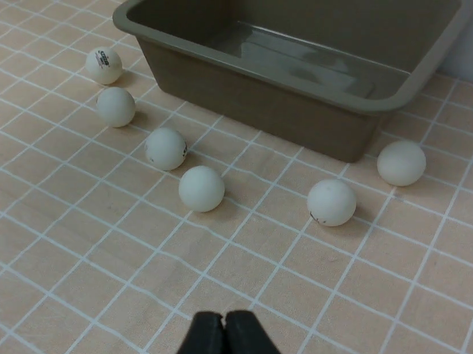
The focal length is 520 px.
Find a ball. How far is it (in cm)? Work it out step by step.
Location: (202, 189)
Endpoints: (184, 175), (219, 203)
Size in the image = sqrt((219 - 184)^2 + (203 - 175)^2) = 45 px
Physical size ≈ 3.9 cm
Depth = focal length * physical size / size in the image = 520 * 3.9 / 45 = 45.1 cm
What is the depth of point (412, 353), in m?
0.364
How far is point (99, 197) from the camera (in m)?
0.481
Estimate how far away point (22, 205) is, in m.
0.479
